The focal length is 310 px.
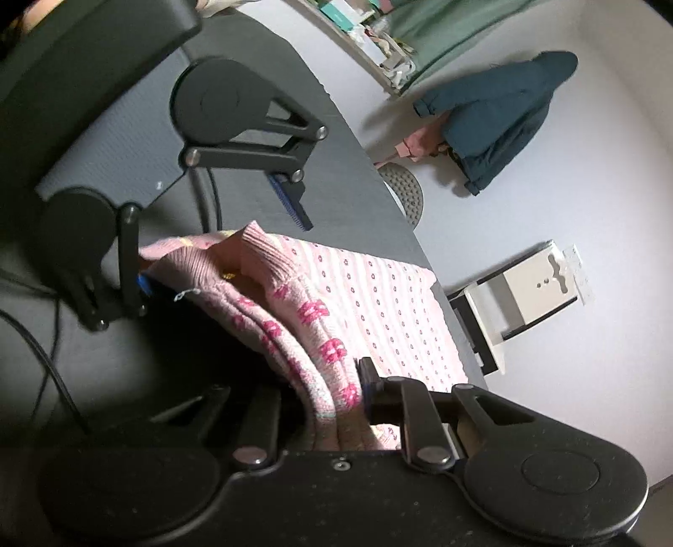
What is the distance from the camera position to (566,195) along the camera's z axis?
4.372 ft

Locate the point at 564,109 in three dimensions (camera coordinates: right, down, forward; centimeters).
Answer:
(122.7, -102.1, 119.7)

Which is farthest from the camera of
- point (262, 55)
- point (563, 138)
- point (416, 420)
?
point (563, 138)

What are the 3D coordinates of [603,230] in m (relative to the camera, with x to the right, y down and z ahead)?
(1.424, -0.340, 1.264)

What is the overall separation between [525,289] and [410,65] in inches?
49.44

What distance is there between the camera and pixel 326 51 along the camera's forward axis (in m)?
0.900

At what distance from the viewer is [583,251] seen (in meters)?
1.344

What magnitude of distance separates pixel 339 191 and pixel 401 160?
1451 mm

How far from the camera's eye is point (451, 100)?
3.593 feet

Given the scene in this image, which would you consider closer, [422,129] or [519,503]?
[519,503]

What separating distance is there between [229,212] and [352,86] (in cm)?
124.9

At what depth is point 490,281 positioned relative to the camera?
5.146 feet

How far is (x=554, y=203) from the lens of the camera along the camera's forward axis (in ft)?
4.520

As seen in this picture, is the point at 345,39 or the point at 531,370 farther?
the point at 531,370

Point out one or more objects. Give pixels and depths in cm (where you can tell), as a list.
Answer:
- pink knit garment (370, 303)
- dark table (337, 168): 48.3 cm

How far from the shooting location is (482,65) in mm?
1250

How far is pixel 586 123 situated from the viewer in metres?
1.156

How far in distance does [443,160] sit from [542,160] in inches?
22.97
